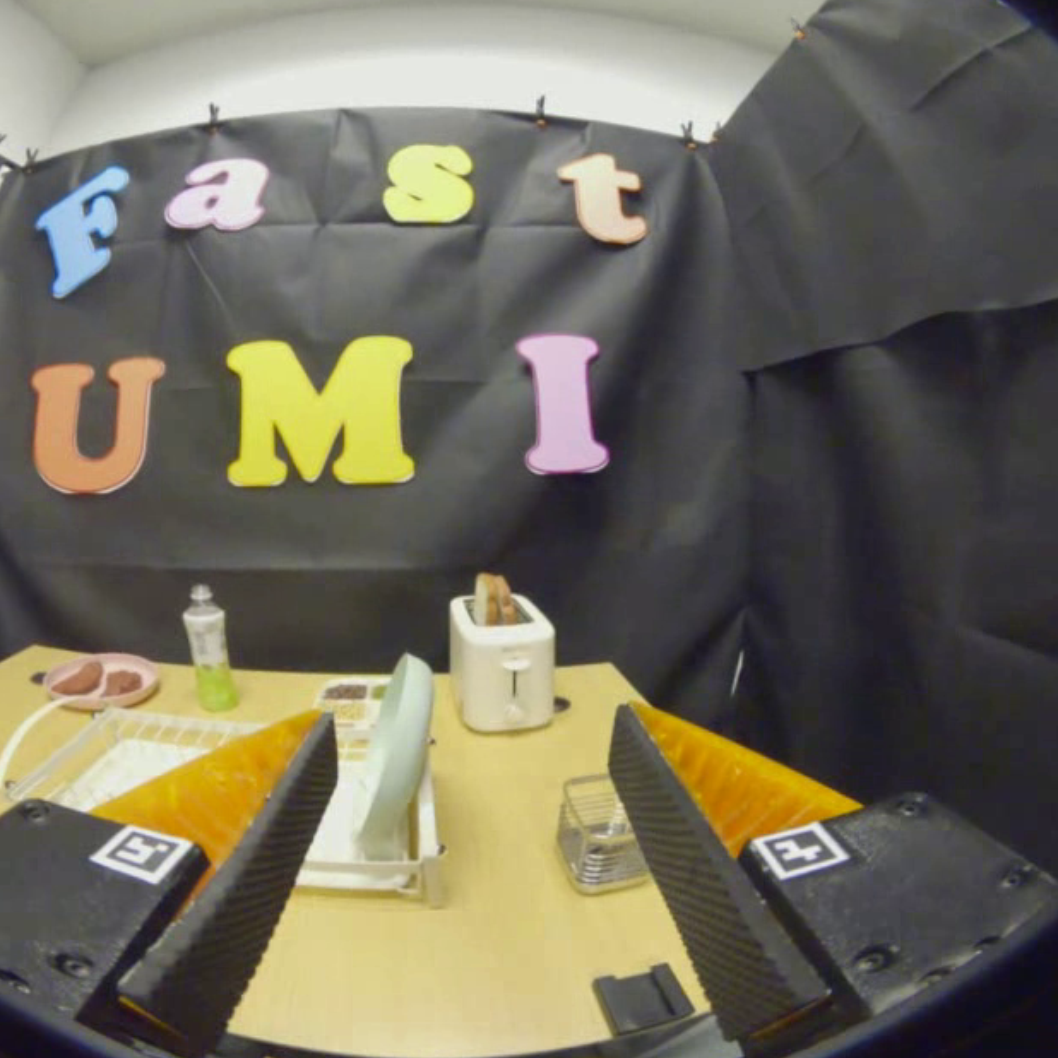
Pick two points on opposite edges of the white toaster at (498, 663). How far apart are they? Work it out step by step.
True size ~ 13.5 cm
Edges: (449, 663), (553, 663)
Size in the image = 553 - 449 = 104 px
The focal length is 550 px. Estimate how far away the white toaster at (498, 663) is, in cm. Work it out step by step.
Distance = focal length * true size / size in the image = 550 * 13.5 / 104 = 71.4 cm
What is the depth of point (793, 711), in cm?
82.7
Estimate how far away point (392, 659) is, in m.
0.985
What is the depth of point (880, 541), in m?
0.654
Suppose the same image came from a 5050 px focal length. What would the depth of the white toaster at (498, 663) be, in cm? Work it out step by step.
Distance = focal length * true size / size in the image = 5050 * 13.5 / 104 = 655.5 cm
